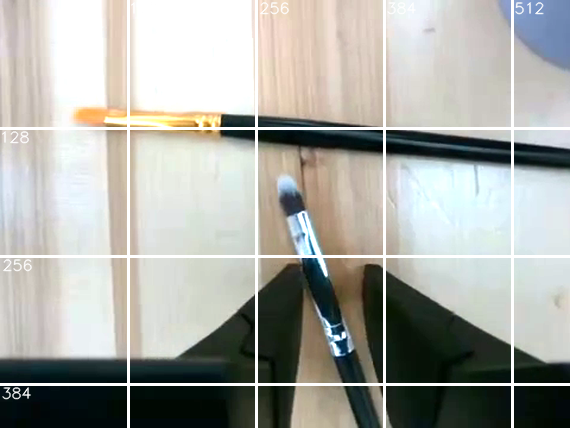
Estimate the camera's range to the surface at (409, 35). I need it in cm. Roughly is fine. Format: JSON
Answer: {"result_cm": 9}
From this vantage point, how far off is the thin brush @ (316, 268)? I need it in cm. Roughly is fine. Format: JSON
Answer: {"result_cm": 9}
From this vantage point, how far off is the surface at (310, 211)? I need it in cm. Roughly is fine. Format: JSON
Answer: {"result_cm": 9}
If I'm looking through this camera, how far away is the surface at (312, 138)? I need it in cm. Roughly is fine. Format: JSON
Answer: {"result_cm": 9}
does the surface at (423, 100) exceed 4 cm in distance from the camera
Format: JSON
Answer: {"result": true}
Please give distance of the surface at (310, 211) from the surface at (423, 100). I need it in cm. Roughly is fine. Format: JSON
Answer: {"result_cm": 4}
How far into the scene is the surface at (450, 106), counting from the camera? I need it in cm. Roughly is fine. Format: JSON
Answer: {"result_cm": 9}
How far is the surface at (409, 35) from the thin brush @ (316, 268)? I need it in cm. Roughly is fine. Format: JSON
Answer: {"result_cm": 6}
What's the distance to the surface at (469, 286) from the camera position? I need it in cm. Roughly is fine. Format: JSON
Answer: {"result_cm": 9}
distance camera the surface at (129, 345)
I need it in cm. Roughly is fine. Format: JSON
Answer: {"result_cm": 10}
